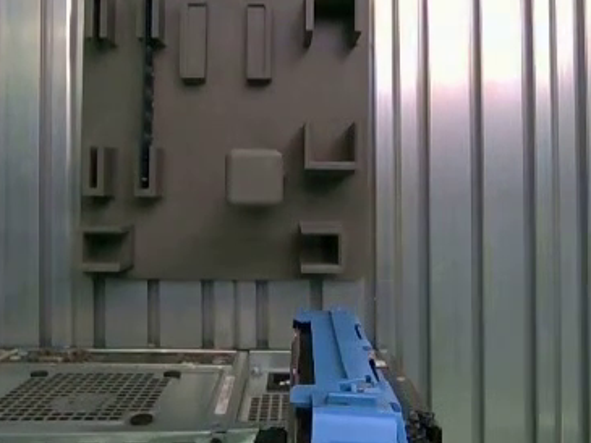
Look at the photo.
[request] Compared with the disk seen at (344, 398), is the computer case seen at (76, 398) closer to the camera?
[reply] no
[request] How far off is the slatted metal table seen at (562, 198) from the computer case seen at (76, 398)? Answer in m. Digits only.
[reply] 0.357
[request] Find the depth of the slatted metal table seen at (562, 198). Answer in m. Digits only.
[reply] 0.472
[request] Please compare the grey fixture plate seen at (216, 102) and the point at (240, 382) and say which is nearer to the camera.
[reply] point at (240, 382)
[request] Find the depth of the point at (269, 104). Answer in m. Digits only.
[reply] 0.456
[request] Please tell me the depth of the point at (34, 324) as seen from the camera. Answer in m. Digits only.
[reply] 0.469
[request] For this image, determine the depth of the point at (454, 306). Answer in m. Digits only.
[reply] 0.473
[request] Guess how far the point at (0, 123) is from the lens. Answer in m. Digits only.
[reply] 0.465
